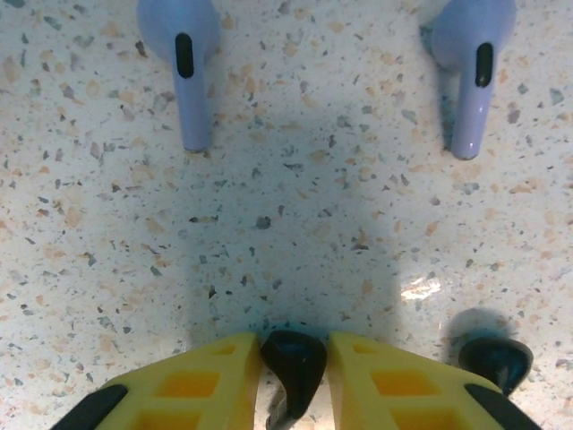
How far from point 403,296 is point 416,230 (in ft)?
0.057

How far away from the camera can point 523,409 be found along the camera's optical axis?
9.5cm

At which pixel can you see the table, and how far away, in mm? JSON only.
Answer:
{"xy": [286, 224], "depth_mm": 86}

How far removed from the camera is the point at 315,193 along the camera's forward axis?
0.084m

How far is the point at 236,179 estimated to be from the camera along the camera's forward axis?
0.084 meters

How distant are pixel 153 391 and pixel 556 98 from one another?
0.341 feet

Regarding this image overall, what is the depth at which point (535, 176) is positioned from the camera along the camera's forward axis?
8.2 centimetres

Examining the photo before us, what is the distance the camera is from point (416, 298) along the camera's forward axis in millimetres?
89

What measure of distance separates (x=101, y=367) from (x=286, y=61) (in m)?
0.094

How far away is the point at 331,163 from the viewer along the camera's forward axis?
0.083m

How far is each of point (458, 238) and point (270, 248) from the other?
0.046 meters

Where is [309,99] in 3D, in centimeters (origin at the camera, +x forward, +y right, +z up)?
(8.0, 0.5, 2.7)

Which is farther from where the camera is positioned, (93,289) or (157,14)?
(93,289)

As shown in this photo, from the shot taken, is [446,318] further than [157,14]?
Yes

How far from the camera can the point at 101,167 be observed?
0.084m

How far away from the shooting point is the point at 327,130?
0.266 feet

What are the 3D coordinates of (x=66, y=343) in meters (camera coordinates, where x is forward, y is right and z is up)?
(0.095, -0.060, -0.034)
